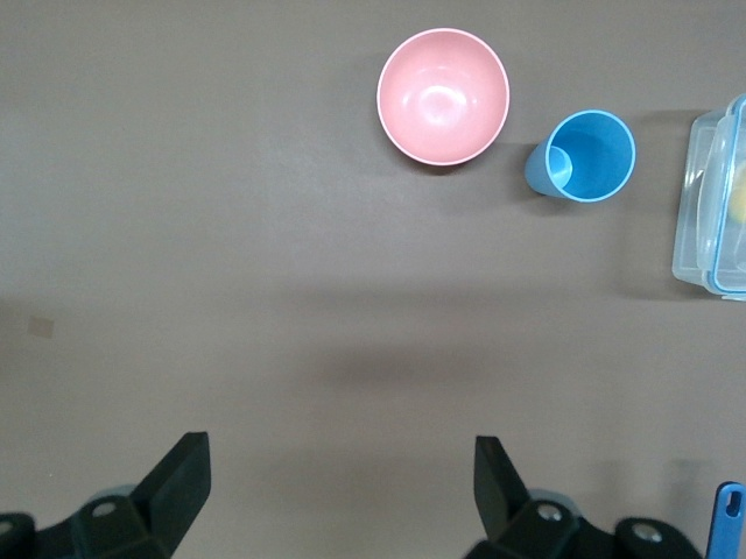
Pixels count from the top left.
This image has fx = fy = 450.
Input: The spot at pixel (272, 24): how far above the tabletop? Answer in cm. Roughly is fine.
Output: Its height is 0 cm.
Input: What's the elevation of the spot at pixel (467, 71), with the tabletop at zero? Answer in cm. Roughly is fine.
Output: It's 3 cm up.
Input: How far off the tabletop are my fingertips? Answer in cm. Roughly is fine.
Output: The drop is 38 cm.
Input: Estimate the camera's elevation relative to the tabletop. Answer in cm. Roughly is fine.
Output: The camera is at 54 cm.
